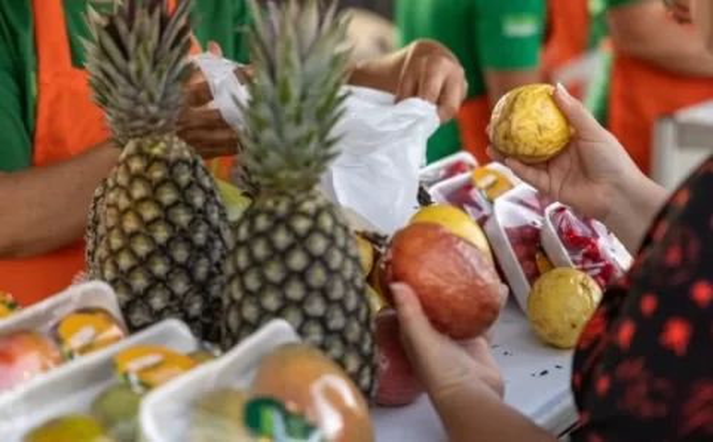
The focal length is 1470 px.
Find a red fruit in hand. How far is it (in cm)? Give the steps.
Position in the image: (444, 279)
Opposite edges: (395, 235), (493, 321)
Apparent size = sqrt((493 - 395)^2 + (321 - 235)^2) = 130 px
True size: about 11.4 cm
Distance from the camera = focal length * true size / apparent size = 1470 * 11.4 / 130 = 128.9 cm
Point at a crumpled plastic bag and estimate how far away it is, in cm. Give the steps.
Position in the image: (361, 146)
Opposite edges: (195, 60), (418, 178)
Apparent size = sqrt((418 - 195)^2 + (178 - 60)^2) = 252 px
True size: about 26.4 cm
Distance from the camera = focal length * true size / apparent size = 1470 * 26.4 / 252 = 154.0 cm
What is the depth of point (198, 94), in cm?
151.4
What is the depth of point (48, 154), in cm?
166.6
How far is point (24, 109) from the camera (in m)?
1.64
